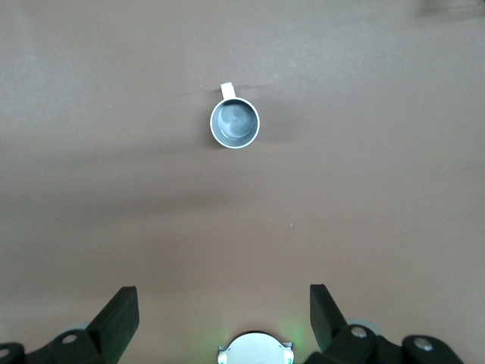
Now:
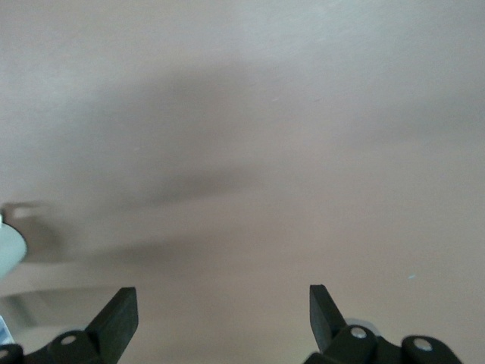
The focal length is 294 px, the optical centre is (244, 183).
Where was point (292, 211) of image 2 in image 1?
[212, 161]
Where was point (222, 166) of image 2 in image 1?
[168, 123]
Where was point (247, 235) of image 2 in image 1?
[181, 176]
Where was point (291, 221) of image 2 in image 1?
[211, 169]
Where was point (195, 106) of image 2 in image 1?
[155, 81]
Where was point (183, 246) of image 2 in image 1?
[136, 180]
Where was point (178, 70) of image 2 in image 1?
[147, 57]
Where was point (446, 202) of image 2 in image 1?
[313, 166]
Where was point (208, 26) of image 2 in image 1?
[168, 35]
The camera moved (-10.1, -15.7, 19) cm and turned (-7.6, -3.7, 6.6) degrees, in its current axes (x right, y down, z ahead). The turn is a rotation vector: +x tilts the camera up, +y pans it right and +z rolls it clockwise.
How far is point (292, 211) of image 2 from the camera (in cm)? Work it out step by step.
In image 1: (212, 161)
Lens distortion: small
Corrected for the turn = (212, 161) rotated by (7.6, 3.7, -6.6) degrees = (226, 124)
Parallax in y = 124 - 211 = -87 px
Pixels from centre = 124 - 183 = -59 px
Depth = (focal length × move down - pixels from centre × move ahead) / parallax = (294 × (-15.7) - (-59) × 19) / (-87) = (-4615.8 - (-1121)) / (-87) = -3494.8 / (-87) = 40.2 cm
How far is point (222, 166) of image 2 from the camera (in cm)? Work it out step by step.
In image 1: (168, 123)
Lens distortion: small
Corrected for the turn = (168, 123) rotated by (7.6, 3.7, -6.6) degrees = (177, 91)
Parallax in y = 91 - 166 = -75 px
Pixels from centre = 91 - 183 = -92 px
Depth = (focal length × move down - pixels from centre × move ahead) / parallax = (294 × (-15.7) - (-92) × 19) / (-75) = (-4615.8 - (-1748)) / (-75) = -2867.8 / (-75) = 38.2 cm
